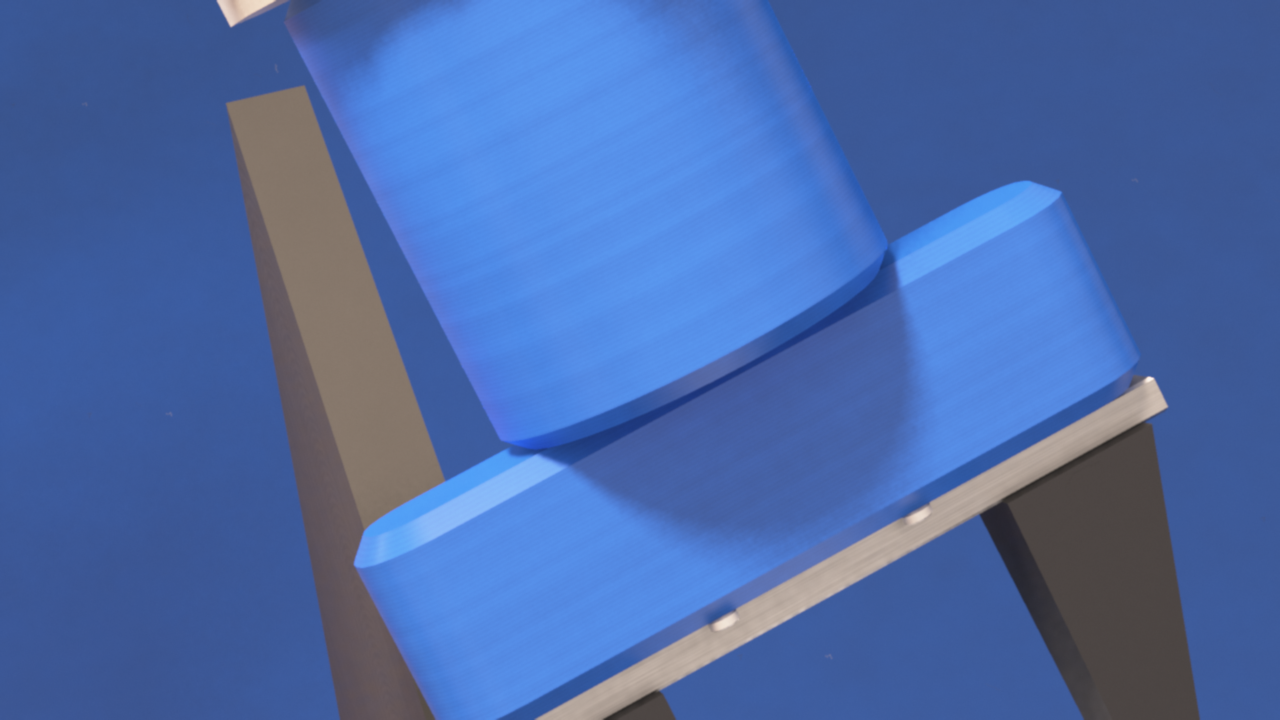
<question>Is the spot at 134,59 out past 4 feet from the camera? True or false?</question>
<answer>True</answer>
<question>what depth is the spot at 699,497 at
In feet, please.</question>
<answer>1.6</answer>
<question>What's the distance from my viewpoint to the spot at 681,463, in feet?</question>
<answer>1.6</answer>
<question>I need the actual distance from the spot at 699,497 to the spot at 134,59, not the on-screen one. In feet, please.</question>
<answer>6.9</answer>
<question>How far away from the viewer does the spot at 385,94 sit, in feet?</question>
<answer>1.5</answer>
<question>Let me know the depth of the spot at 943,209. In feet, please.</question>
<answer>7.7</answer>
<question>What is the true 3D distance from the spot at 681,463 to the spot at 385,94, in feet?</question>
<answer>0.2</answer>
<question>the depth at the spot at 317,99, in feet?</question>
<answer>8.1</answer>
